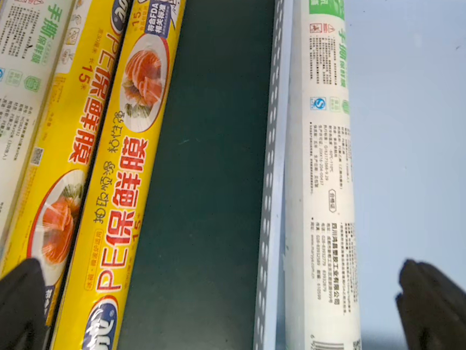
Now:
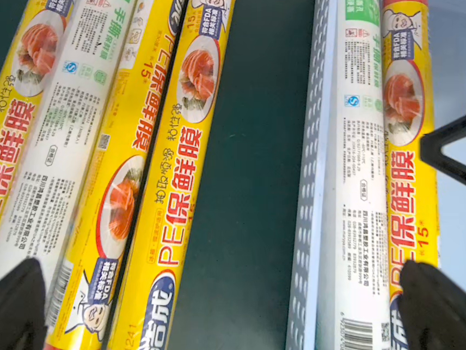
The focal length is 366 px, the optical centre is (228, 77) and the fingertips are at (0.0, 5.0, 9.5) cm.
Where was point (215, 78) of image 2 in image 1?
[163, 81]
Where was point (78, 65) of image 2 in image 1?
[5, 71]
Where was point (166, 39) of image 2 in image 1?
[109, 38]
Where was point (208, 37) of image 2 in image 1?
[154, 36]
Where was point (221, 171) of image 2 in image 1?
[170, 183]
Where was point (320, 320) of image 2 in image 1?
[284, 341]
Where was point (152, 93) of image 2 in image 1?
[92, 99]
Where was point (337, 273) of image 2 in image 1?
[305, 292]
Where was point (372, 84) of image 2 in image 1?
[339, 84]
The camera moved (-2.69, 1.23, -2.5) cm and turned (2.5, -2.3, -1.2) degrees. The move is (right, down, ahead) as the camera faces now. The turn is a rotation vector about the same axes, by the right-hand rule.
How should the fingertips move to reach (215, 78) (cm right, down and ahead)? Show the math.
Match in image 1: (163, 81)
Lens distortion: small
Corrected for the turn = (163, 81) rotated by (-2.5, 2.3, 1.2) degrees = (178, 96)
Disparity in x = 178 - 215 = -37 px
Pixels from centre = 178 - 228 = -50 px
Depth = (focal length * move right - pixels from centre * move ahead) / disparity = (366 * (-2.69) - (-50) * (-2.5)) / (-37) = (-984.54 - 125) / (-37) = -1109.54 / (-37) = 30.0 cm
Right of the camera = (x - centre x) * depth / focal length = (215 - 228) * 30.0 / 366 = -1.1 cm
Down from the camera = (y - centre y) * depth / focal length = (78 - 77) * 30.0 / 366 = 0.1 cm
Offset = (right, down, depth) - fingertips = (-1.1, 0.1, 30.0) - (0.0, 5.0, 9.5) = (-1.1, -4.9, 20.5) cm
Between the fingers? no
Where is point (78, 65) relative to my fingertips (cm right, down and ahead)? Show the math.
Match in image 1: (5, 71)
Lens distortion: small
Corrected for the turn = (5, 71) rotated by (-2.5, 2.3, 1.2) degrees = (25, 83)
Disparity in x = 25 - 78 = -53 px
Pixels from centre = 25 - 228 = -203 px
Depth = (focal length * move right - pixels from centre * move ahead) / disparity = (366 * (-2.69) - (-203) * (-2.5)) / (-53) = (-984.54 - 507.5) / (-53) = -1492.04 / (-53) = 28.2 cm
Right of the camera = (x - centre x) * depth / focal length = (78 - 228) * 28.2 / 366 = -11.6 cm
Down from the camera = (y - centre y) * depth / focal length = (65 - 77) * 28.2 / 366 = -0.9 cm
Offset = (right, down, depth) - fingertips = (-11.6, -0.9, 28.2) - (0.0, 5.0, 9.5) = (-11.6, -5.9, 18.7) cm
Between the fingers? no
